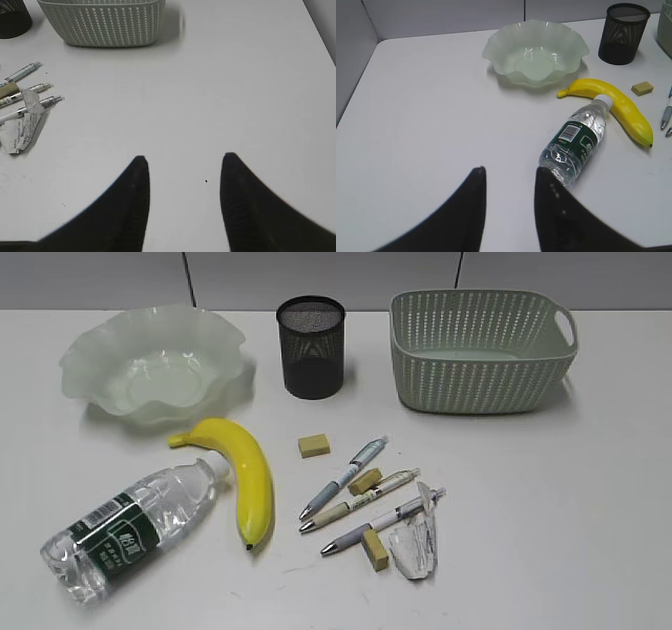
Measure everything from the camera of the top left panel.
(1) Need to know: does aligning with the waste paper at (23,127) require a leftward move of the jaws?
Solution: Yes.
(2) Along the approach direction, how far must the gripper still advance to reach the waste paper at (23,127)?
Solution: About 0.266 meters.
